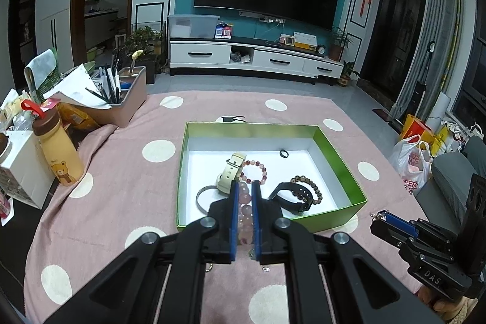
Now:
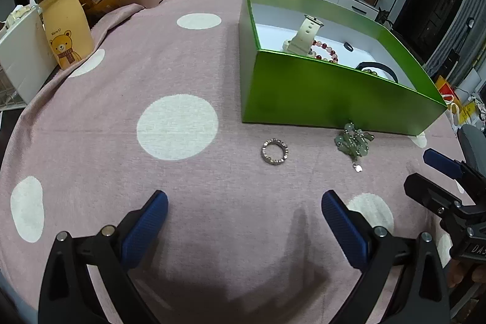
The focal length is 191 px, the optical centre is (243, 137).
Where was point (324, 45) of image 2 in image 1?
[257, 163]
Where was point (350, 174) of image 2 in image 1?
[259, 274]
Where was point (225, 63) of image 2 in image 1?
[175, 199]
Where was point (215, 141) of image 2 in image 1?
hidden
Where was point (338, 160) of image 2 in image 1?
[250, 265]
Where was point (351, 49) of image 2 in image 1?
[286, 156]
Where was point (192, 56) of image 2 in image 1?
[154, 192]
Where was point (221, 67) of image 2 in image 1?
[173, 203]
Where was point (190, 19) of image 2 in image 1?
[153, 148]
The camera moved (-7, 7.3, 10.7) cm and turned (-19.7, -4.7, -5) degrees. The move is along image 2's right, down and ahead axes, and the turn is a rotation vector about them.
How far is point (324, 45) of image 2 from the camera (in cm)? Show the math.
In image 1: (257, 163)
Lens distortion: too large to triangulate
Depth ≈ 26.0 cm
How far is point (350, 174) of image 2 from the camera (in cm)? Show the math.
In image 1: (259, 274)
Lens distortion: too large to triangulate
Depth ≈ 15.3 cm
